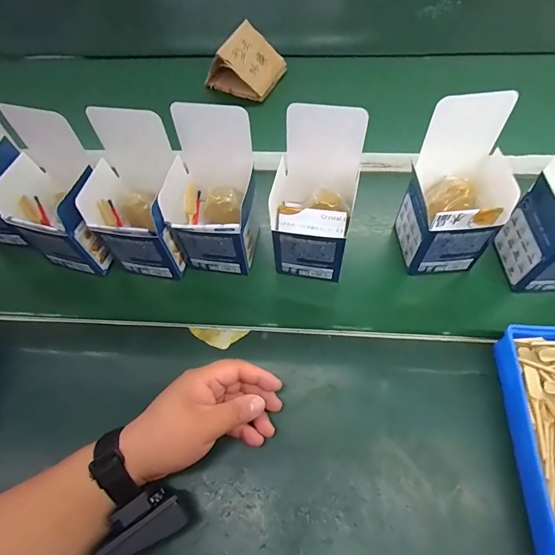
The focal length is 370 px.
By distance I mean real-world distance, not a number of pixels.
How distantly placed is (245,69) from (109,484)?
62.1cm

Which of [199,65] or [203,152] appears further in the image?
[199,65]

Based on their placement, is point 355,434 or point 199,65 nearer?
point 355,434

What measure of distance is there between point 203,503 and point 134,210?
31.6 centimetres

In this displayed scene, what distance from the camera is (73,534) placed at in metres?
0.300

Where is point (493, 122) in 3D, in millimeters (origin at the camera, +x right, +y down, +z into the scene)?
(221, -158, 380)

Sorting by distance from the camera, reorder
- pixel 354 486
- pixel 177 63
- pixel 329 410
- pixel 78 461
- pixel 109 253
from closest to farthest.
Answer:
pixel 78 461 < pixel 354 486 < pixel 329 410 < pixel 109 253 < pixel 177 63

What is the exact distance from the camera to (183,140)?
0.409 metres

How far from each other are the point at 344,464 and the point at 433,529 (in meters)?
0.091

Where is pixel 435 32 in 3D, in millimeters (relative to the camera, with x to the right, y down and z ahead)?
(304, -472, 716)

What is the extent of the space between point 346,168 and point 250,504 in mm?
351

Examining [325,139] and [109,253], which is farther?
[109,253]

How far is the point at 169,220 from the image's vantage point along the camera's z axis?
416 mm

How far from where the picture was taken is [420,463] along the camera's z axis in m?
0.358

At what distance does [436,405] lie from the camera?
38.3 centimetres

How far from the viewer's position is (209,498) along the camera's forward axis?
348mm

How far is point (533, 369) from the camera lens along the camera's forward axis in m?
0.381

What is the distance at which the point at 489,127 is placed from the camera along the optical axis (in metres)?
0.384

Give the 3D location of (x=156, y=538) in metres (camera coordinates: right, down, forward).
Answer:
(-0.100, 0.215, 0.306)

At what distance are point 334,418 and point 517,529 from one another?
18.1 centimetres

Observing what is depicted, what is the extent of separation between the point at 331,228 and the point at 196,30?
2.473 feet

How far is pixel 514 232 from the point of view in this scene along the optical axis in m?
0.439

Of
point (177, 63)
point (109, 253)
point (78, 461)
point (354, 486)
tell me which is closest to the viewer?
point (78, 461)
